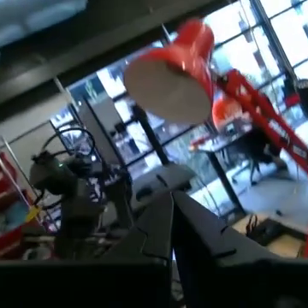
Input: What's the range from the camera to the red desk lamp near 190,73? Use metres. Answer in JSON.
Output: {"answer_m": 0.326}
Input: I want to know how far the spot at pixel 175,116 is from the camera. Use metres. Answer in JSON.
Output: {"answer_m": 0.391}
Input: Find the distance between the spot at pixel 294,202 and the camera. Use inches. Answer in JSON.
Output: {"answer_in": 101.0}
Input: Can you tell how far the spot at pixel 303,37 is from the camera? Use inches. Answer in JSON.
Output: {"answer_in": 183.4}
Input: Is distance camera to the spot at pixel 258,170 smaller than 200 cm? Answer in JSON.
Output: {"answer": false}
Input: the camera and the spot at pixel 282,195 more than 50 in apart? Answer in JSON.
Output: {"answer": true}
